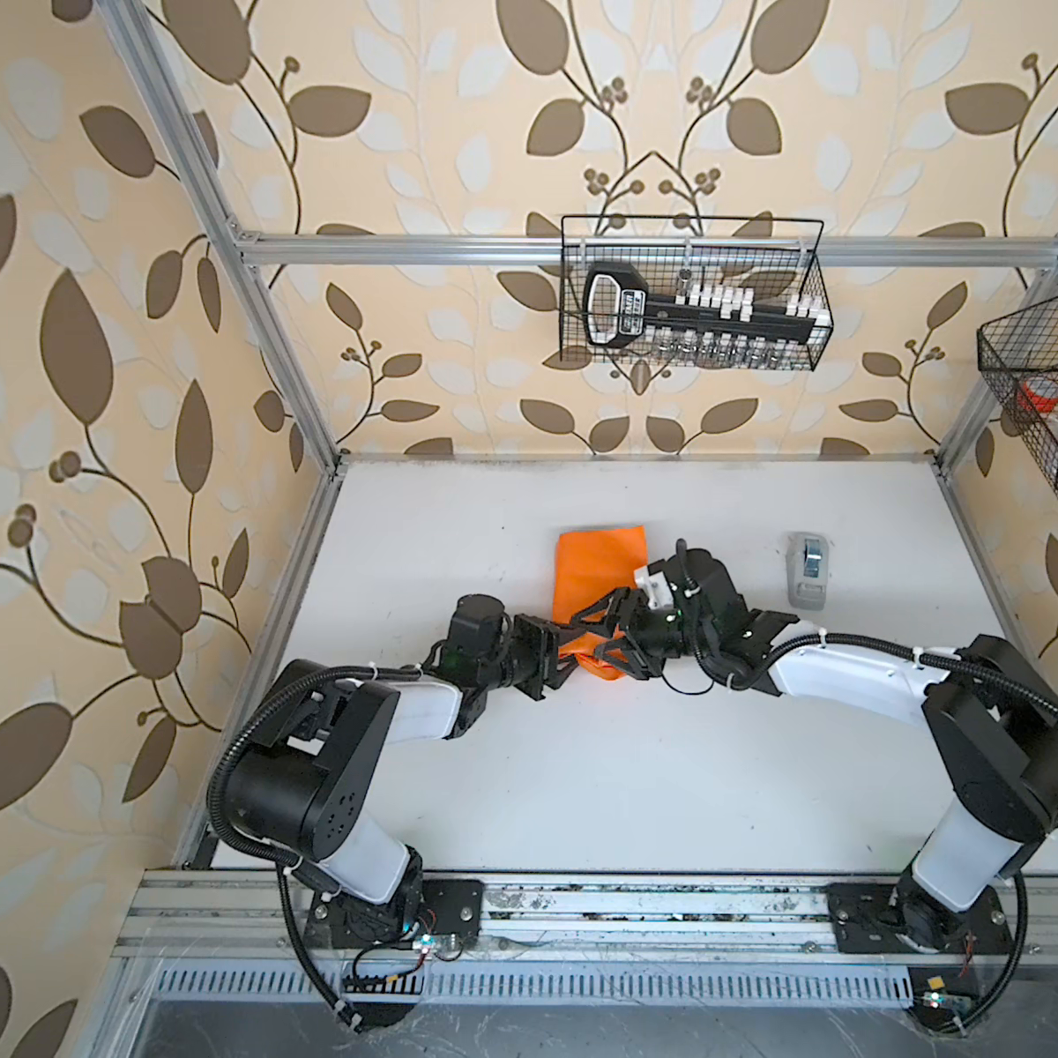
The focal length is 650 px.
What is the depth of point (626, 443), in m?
1.242
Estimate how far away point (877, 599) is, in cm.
102.0
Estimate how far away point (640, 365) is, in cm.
109.9
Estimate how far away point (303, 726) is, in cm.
52.1
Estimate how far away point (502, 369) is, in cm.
111.2
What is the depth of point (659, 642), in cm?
75.4
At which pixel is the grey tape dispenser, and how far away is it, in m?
(806, 553), 1.021 m
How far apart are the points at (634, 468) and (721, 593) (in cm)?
56.8
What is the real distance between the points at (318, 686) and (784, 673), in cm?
42.3
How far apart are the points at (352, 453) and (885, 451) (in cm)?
103.8
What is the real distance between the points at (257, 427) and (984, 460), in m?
1.254
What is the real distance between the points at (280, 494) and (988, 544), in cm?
122.6
